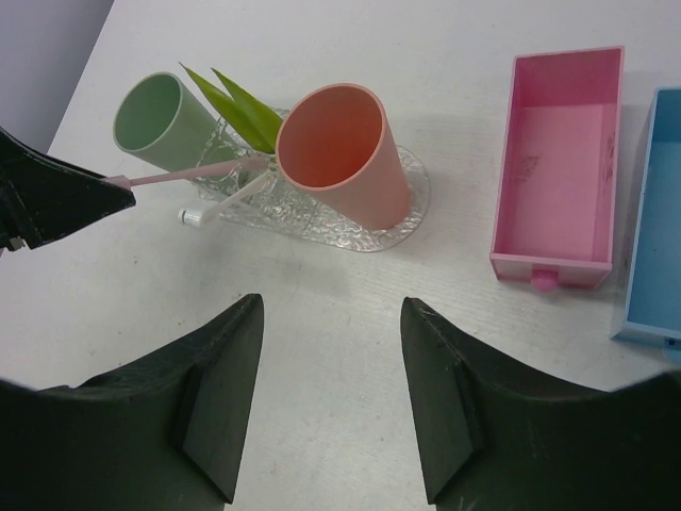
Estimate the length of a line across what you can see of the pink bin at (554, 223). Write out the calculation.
Physical size ≈ 17.9 cm
Edges: (549, 290), (562, 53)
Size in the image = √((562 - 549)² + (290 - 53)²) = 237 px
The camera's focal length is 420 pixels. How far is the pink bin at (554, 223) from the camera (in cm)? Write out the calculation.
Depth = focal length · physical size / size in the image = 420 · 17.9 / 237 = 31.7 cm
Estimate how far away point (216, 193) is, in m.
0.50
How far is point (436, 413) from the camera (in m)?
0.10
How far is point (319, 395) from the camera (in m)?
0.39
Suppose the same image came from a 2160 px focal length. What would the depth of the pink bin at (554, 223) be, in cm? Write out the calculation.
Depth = focal length · physical size / size in the image = 2160 · 17.9 / 237 = 163.1 cm
